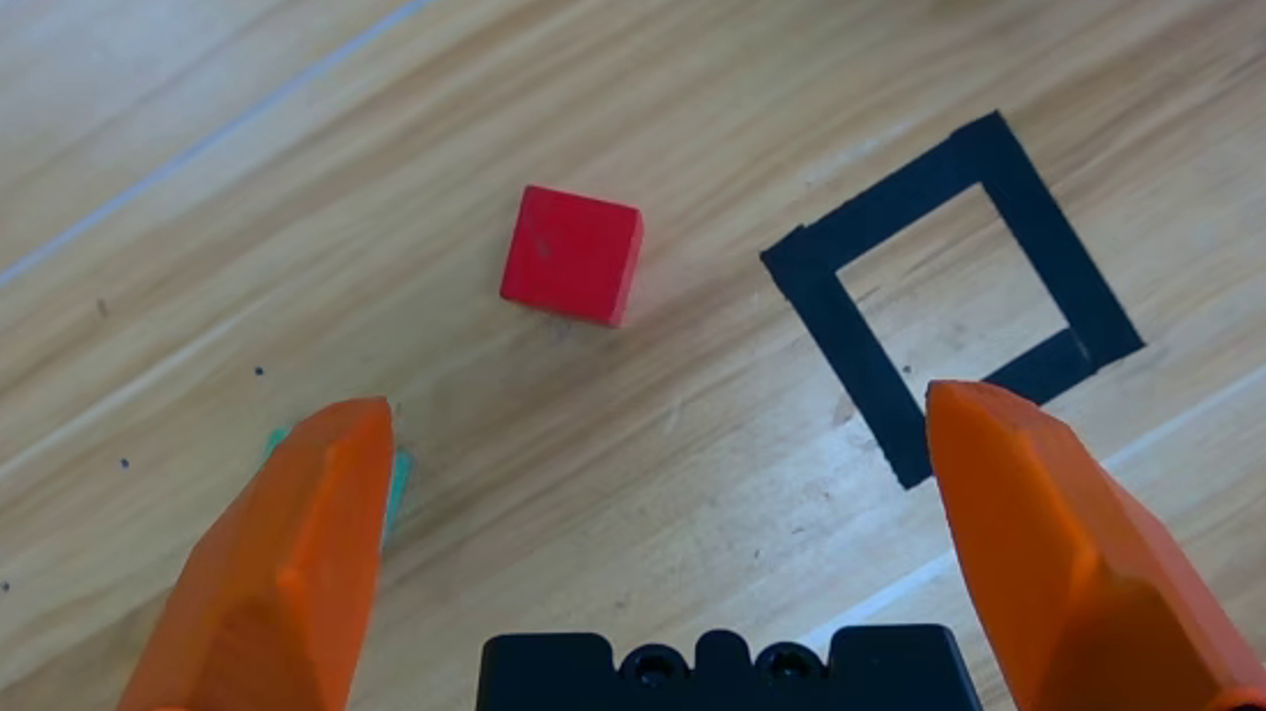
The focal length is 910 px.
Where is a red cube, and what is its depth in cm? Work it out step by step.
Pixel: (574, 245)
Edges: (512, 239), (635, 270)
Size in the image = sqrt((635 - 512)^2 + (270 - 239)^2) = 127 px
Actual size ≈ 4.3 cm
Distance = focal length * actual size / size in the image = 910 * 4.3 / 127 = 30.8 cm
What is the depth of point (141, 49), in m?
0.361
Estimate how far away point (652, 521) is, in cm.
34.2
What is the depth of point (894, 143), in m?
0.335
